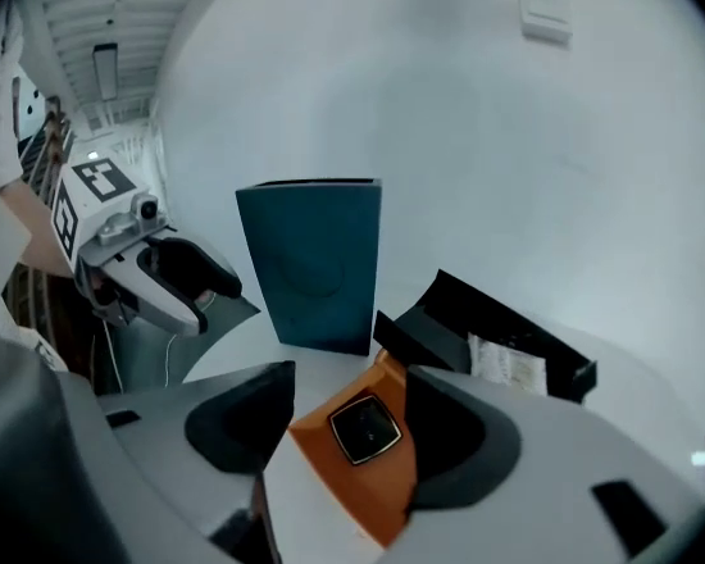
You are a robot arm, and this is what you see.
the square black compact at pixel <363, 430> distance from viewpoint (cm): 18.4
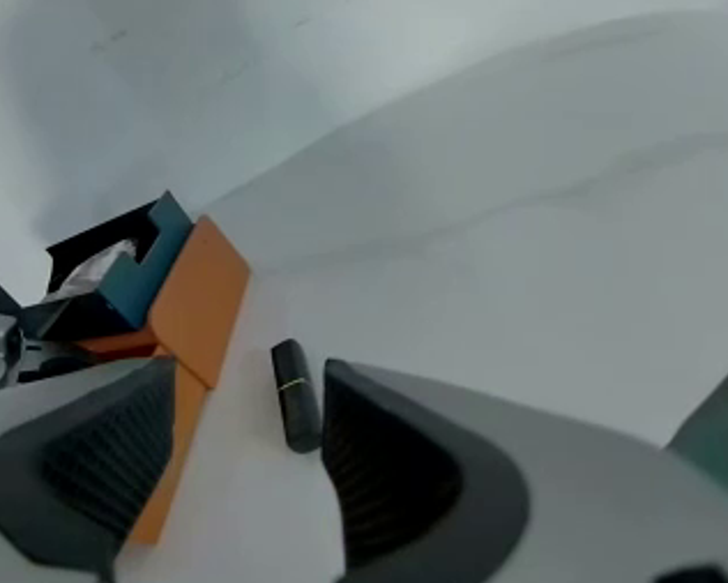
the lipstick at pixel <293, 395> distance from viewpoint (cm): 21.6
